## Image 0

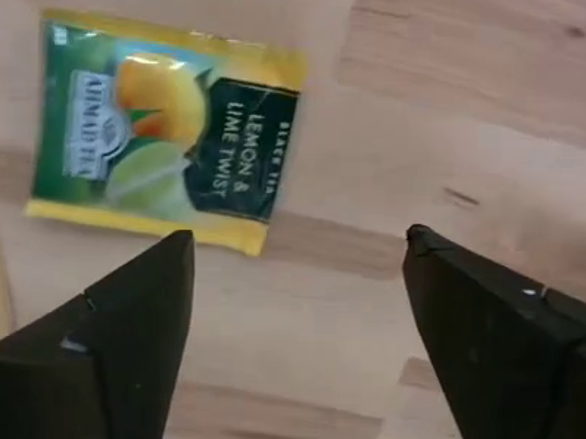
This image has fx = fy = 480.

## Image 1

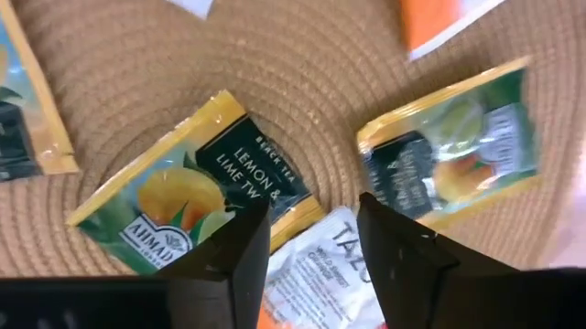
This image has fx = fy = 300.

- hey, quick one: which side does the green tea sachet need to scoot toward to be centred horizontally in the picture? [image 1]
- left
